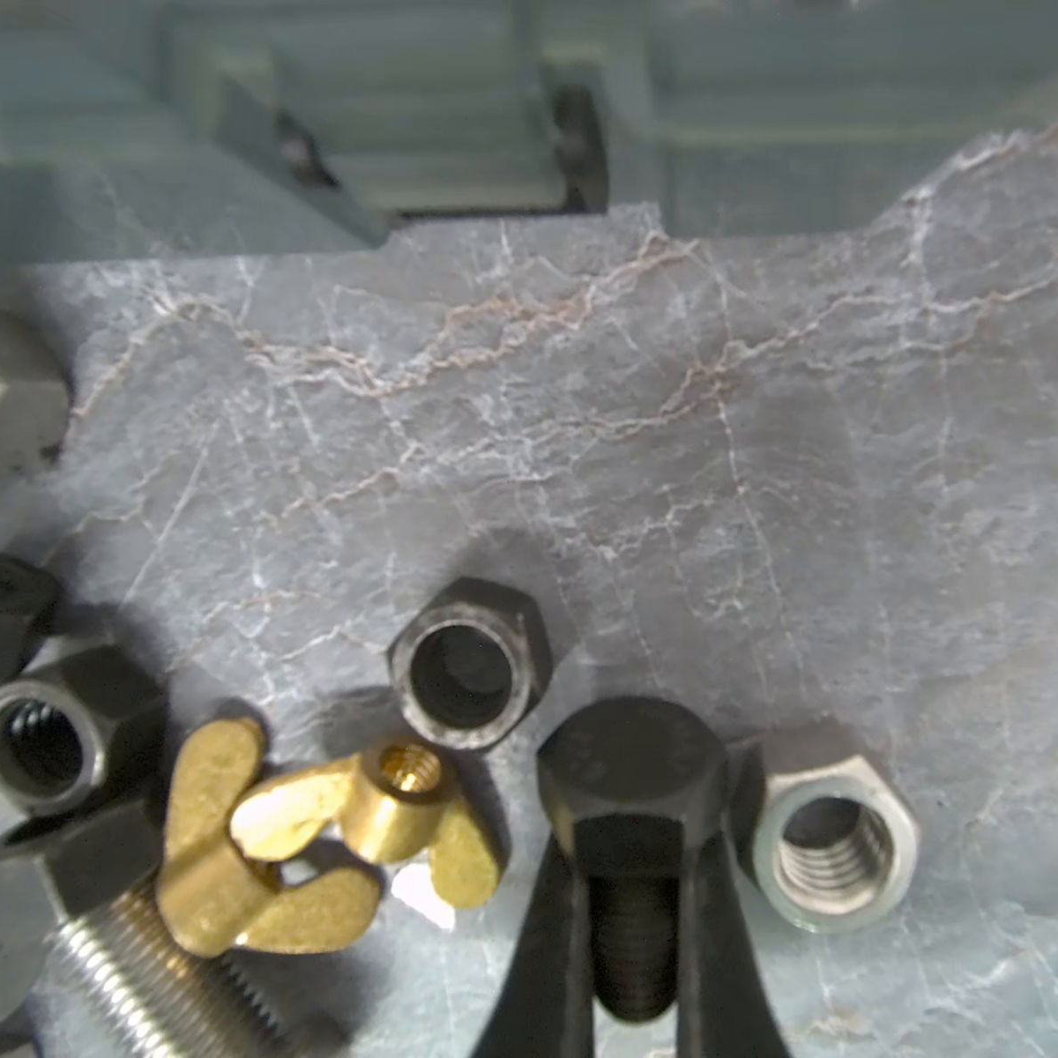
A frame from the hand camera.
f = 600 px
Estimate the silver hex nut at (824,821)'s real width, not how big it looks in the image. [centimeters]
2.4 cm
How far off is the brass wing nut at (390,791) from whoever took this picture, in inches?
3.4 in
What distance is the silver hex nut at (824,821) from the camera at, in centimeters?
9.5 cm
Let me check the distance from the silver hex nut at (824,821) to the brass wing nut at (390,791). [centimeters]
6.7 cm
